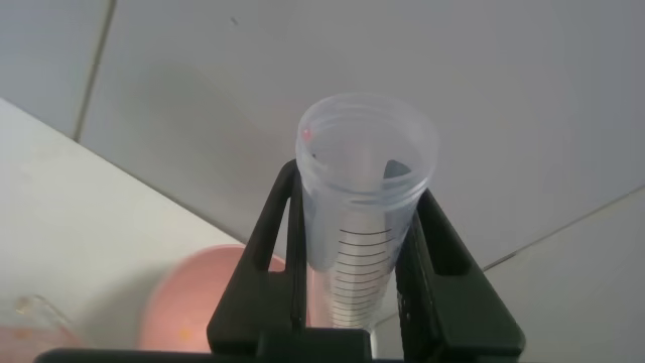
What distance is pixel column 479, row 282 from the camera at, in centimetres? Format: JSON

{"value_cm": 8}

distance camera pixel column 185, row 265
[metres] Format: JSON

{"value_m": 0.23}

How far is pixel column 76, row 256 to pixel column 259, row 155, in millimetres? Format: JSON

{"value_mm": 165}

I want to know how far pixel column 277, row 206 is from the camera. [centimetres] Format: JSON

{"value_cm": 10}

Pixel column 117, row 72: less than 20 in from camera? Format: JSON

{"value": true}

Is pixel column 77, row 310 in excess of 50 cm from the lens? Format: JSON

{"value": false}

